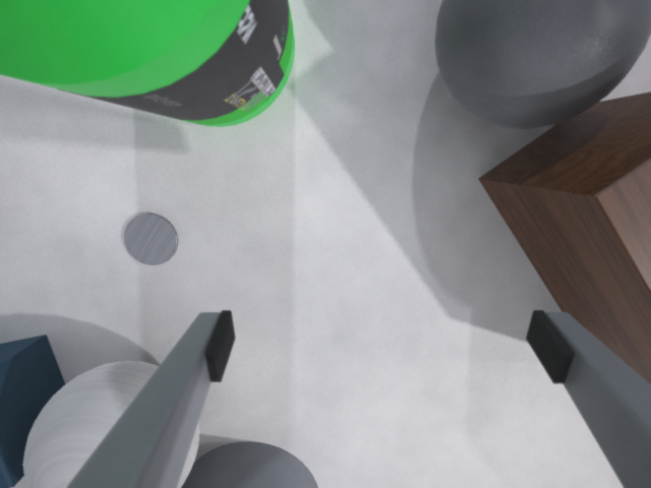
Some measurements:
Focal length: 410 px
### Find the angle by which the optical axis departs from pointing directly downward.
approx. 12 deg

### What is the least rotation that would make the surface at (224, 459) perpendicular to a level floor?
approx. 0 deg

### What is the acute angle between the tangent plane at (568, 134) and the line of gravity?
approx. 0 deg

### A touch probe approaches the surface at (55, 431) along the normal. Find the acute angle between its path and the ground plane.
approx. 40 deg

